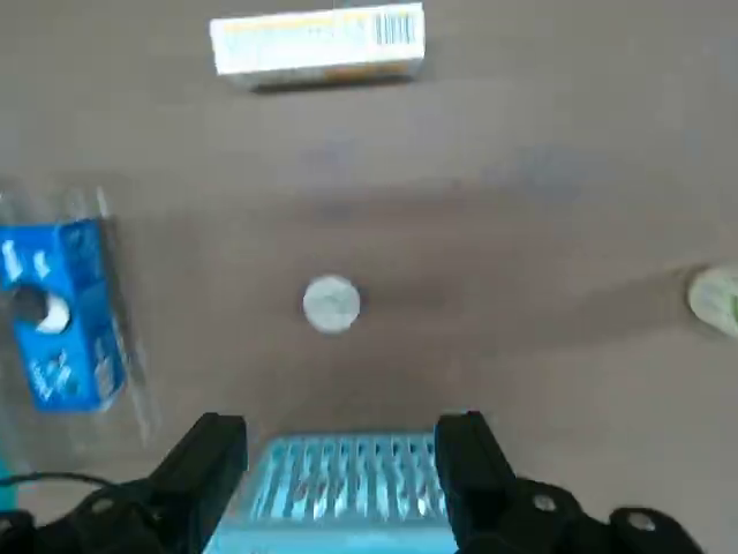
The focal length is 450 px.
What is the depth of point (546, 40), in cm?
41.4
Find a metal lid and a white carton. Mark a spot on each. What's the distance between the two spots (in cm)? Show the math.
Metal lid: at (331, 304), depth ≈ 47.5 cm
White carton: at (317, 43), depth ≈ 32.7 cm
Gap across the image ≈ 19.9 cm
Depth gap = 47.5 − 32.7 = 14.8 cm
Distance = √(gap across the image² + depth gap²) = √(19.9² + 14.8²) = 24.8 cm
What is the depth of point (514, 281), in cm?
48.0
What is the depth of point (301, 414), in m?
0.523
